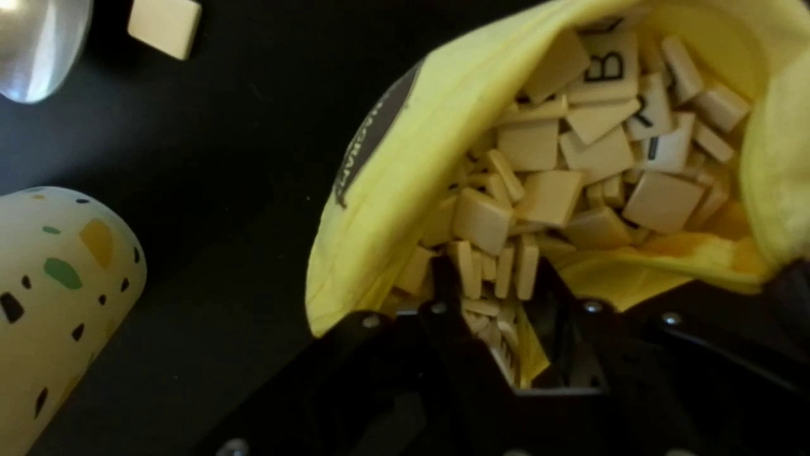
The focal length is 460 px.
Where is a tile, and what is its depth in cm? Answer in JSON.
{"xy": [665, 198], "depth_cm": 14.6}
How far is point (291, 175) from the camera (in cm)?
17.2
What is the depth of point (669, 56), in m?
0.127
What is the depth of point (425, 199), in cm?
11.5
